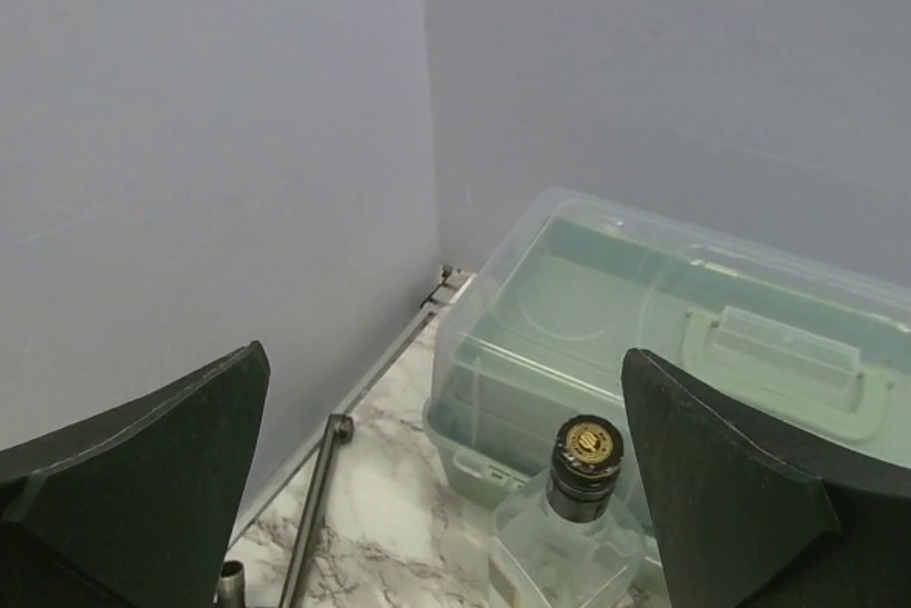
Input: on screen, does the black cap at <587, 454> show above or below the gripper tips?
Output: In the picture, the black cap at <587, 454> is below the gripper tips.
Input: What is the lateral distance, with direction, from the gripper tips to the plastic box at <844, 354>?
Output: Something like 9 in right.
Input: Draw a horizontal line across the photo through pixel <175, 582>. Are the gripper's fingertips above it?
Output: Yes.
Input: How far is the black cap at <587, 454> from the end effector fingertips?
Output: I'd put it at 5 in.
